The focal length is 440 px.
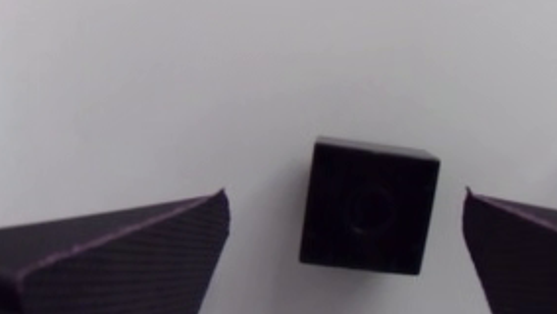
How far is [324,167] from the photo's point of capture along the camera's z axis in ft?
0.354

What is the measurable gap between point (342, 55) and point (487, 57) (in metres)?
0.044

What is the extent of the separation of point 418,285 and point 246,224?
58 millimetres

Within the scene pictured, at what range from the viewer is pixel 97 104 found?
13.8 centimetres

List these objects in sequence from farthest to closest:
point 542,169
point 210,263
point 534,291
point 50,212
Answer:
point 50,212, point 542,169, point 210,263, point 534,291

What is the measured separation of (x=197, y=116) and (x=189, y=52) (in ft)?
0.065

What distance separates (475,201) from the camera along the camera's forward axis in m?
0.096

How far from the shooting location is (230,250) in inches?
5.47

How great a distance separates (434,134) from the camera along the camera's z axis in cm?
12.6

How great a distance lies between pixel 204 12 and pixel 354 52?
0.047m

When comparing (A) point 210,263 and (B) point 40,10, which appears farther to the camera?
(B) point 40,10

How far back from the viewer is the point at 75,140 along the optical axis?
140 millimetres

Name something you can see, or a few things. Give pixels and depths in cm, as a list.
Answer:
- black brick (371, 205): 10.9 cm

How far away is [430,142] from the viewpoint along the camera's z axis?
0.127m

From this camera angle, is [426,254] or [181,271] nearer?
[181,271]

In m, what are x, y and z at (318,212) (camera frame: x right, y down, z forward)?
(0.010, 0.014, 0.110)

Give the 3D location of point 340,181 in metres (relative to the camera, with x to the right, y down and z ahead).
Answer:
(0.015, 0.006, 0.108)

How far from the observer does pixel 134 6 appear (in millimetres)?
131
